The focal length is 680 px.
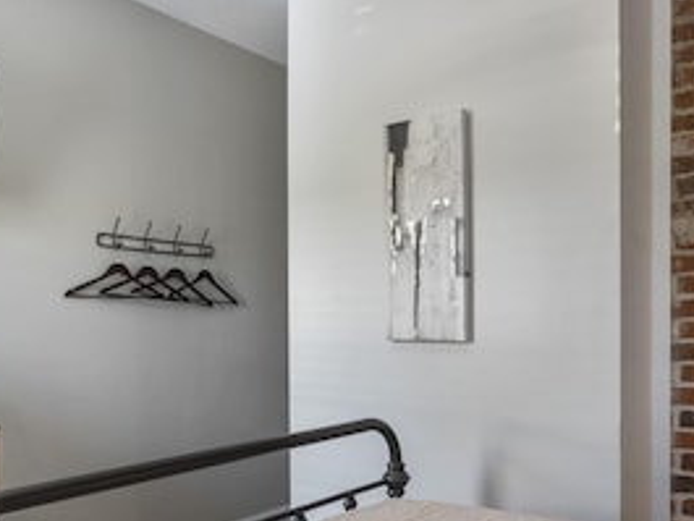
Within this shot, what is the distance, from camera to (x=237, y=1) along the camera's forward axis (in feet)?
10.8

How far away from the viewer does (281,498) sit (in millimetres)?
3888

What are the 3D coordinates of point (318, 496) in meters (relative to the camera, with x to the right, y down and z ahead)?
(-0.09, 0.87, 2.50)

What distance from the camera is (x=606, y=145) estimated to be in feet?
6.03

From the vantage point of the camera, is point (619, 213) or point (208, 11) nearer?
point (619, 213)

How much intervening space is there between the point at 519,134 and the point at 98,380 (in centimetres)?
211

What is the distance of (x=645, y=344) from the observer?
192 cm

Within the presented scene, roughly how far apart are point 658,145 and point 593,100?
329mm

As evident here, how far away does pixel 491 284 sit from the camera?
2038 millimetres

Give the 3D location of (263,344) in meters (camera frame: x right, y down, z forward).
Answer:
(-0.42, 0.47, 3.81)

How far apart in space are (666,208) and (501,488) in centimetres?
101

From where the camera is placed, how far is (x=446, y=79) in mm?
2206

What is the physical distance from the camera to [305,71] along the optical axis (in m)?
2.62

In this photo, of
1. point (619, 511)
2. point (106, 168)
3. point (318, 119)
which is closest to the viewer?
point (619, 511)

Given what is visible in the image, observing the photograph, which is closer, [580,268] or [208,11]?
[580,268]

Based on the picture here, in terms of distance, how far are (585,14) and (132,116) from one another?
216 cm

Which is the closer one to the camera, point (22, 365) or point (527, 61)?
point (527, 61)

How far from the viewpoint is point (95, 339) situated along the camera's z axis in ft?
10.3

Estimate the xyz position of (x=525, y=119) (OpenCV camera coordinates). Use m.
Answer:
(0.54, -0.42, 2.01)

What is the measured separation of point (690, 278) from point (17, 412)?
2534mm

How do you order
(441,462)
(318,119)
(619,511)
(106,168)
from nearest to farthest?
(619,511) → (441,462) → (318,119) → (106,168)

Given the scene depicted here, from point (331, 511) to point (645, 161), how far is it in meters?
1.61

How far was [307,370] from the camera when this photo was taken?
99.4 inches
